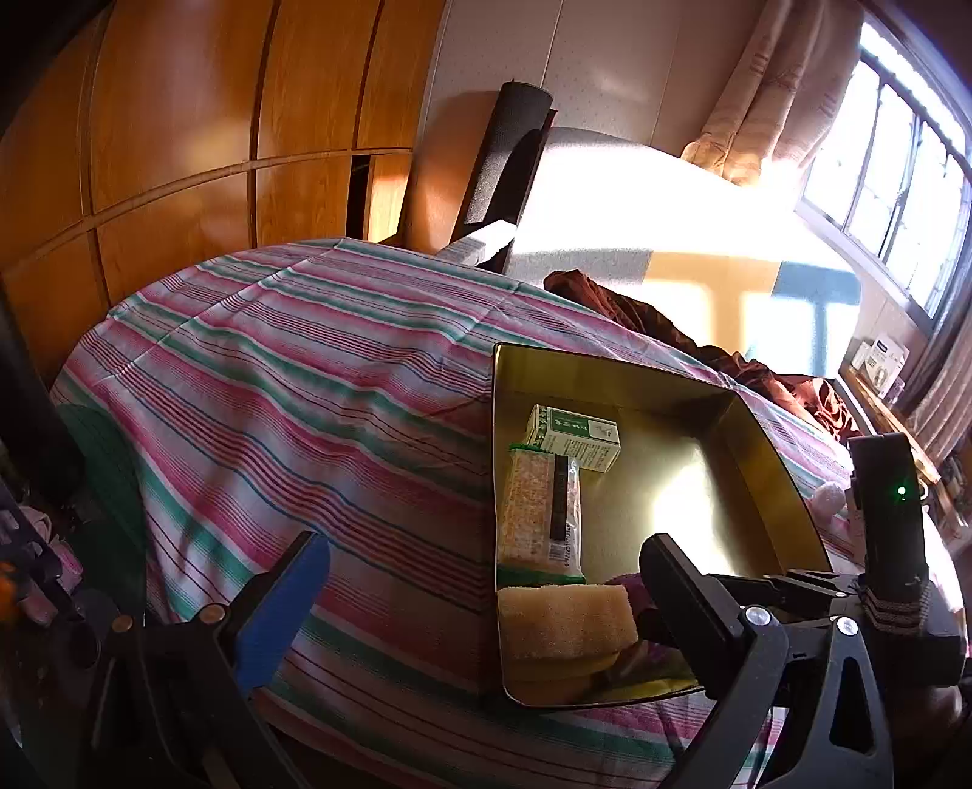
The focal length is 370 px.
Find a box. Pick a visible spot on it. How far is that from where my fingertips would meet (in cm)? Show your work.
Where the fingertips would meet: pixel (482, 521), depth ~ 13.1 cm
Box: pixel (574, 437), depth ~ 27.9 cm
Forward = object depth - fingertip depth = 27.9 - 13.1 = 14.8 cm
Right of the fingertips ~ 7.0 cm
Down from the fingertips ~ -2.5 cm
Distance = sqrt(forward**2 + right**2 + down**2) = sqrt(14.8**2 + 7.0**2 + (-2.5)**2) = 16.6 cm
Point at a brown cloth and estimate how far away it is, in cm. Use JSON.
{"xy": [669, 328], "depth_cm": 57.4}
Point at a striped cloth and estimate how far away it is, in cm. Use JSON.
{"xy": [304, 389], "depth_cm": 31.0}
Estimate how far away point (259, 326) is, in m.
0.367
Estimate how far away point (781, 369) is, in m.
0.874
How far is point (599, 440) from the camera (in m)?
0.280
